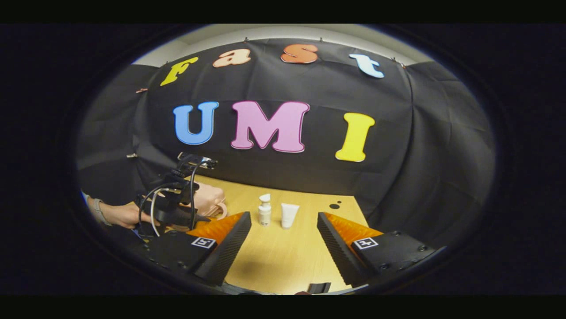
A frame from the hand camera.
**What's the distance to the spot at pixel (x=224, y=119) from the camera position (millimeters)?**
563 mm

**What's the distance to the spot at pixel (x=288, y=253) from the camera position (millimeters)?**
361 mm

**What's the distance to the spot at pixel (x=349, y=81) from the camera position (millimeters)?**
413 mm

**What's the distance to the spot at pixel (x=306, y=200) from the camera position (millimeters)?**
689 mm

**What's the distance to the spot at pixel (x=246, y=98) from the camera position (millimeters)?**
508 mm

